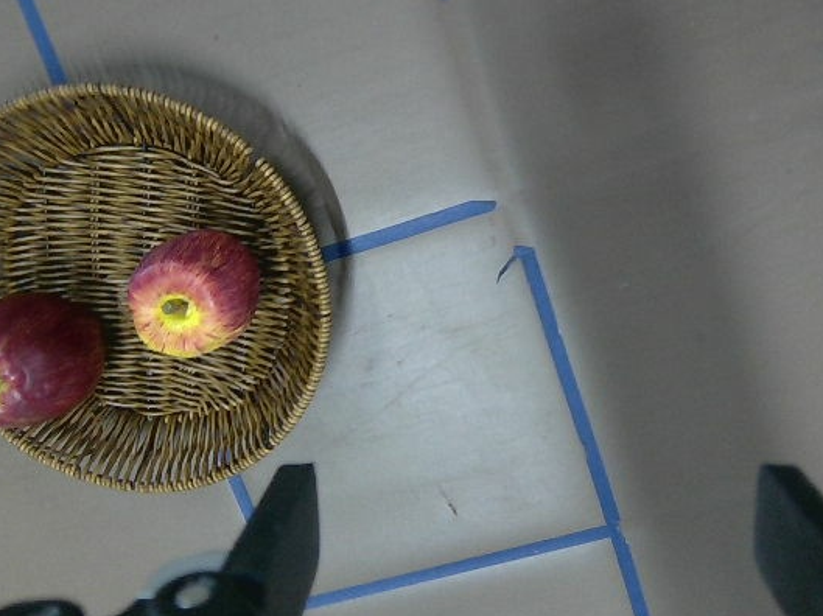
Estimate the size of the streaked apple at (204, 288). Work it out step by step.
Physical size ~ 6.9 cm
Edge pixels: (135, 321), (257, 265)
Size in pixels = sqrt((257 - 135)**2 + (321 - 265)**2) = 134 px
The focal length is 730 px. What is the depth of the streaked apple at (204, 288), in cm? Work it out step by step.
Distance = focal length * physical size / size in pixels = 730 * 6.9 / 134 = 37.6 cm
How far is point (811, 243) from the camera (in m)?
0.427
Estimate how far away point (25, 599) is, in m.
0.530
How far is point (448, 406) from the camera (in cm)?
47.0
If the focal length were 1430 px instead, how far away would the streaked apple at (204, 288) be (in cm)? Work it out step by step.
Distance = focal length * physical size / size in pixels = 1430 * 6.9 / 134 = 73.6 cm
